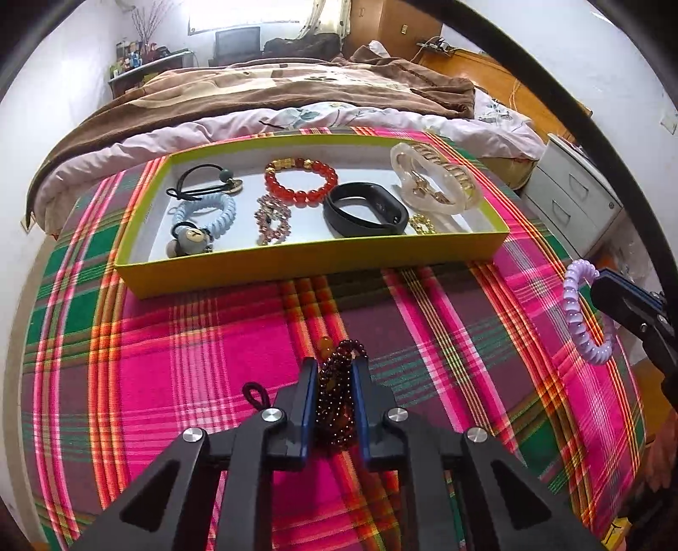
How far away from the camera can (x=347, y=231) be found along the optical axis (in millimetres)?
175

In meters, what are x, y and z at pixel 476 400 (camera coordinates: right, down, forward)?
(0.082, 0.061, 0.127)

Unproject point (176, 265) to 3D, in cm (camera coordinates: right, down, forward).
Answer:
(-8.7, -1.7, 12.3)

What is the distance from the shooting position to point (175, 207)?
0.191m

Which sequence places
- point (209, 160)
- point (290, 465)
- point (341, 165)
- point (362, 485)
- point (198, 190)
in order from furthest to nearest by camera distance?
point (341, 165), point (209, 160), point (198, 190), point (362, 485), point (290, 465)

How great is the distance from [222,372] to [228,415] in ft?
0.077

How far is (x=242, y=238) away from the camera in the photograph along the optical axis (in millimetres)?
172

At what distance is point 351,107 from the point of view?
20.65 inches

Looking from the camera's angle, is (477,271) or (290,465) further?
(477,271)

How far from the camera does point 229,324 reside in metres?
0.139

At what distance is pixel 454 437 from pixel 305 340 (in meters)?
0.092

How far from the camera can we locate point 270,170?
0.212m

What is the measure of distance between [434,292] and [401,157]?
0.422 feet

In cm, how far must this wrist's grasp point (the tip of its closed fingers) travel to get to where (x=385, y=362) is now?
2.8

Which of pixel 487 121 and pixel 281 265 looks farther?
pixel 487 121

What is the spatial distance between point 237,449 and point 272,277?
0.355 ft

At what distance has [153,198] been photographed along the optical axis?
0.541ft

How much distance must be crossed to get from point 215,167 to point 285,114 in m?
0.403

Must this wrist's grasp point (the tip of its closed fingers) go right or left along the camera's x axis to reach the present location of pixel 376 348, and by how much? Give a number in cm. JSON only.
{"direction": "right", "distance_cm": 2.2}

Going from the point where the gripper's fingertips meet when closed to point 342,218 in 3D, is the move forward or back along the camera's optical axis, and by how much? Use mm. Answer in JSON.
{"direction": "forward", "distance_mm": 42}

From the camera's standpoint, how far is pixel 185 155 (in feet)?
0.640

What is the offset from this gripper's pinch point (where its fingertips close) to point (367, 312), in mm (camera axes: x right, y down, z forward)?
(19, -25, 23)

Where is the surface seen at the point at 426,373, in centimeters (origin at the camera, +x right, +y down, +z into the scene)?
(5.1, 4.3, 13.5)

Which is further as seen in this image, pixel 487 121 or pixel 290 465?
pixel 487 121

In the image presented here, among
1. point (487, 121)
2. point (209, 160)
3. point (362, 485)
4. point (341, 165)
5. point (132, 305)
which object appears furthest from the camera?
point (487, 121)

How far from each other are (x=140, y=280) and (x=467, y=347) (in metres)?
0.206

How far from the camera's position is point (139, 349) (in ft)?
0.396
